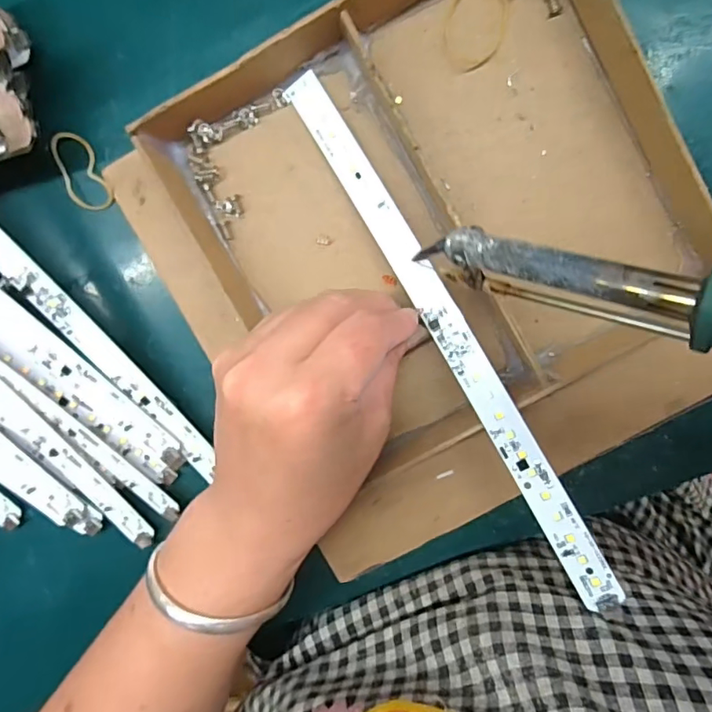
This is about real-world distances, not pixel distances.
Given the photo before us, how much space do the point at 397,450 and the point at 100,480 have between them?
0.159 metres

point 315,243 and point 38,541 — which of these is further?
point 38,541

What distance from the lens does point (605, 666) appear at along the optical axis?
0.201m

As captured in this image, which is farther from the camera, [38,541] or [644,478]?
[38,541]

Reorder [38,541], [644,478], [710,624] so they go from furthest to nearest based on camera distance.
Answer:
[38,541]
[644,478]
[710,624]

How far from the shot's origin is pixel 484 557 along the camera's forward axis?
270 mm

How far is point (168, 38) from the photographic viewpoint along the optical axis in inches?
10.47

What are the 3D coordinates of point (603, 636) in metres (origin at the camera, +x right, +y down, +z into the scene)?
(0.102, 0.114, 0.211)

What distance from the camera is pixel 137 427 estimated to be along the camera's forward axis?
281 mm

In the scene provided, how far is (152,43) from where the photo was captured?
0.266 m

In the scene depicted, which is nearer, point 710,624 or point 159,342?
point 710,624

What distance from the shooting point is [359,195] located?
250mm

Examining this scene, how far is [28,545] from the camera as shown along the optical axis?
31.3 cm

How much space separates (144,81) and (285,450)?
0.213m

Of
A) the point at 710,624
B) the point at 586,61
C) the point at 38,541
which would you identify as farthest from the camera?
the point at 38,541

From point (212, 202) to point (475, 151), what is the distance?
138 mm

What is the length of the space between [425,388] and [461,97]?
151mm

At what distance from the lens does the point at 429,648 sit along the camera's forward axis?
23.8cm

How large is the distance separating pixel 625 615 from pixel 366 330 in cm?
16.9

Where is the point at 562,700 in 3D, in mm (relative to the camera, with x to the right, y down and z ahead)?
(76, 124, 190)

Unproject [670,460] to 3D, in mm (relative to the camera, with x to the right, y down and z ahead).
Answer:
(170, 56, 267)

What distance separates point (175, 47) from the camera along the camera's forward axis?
0.266 metres

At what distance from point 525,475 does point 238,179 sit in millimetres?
204
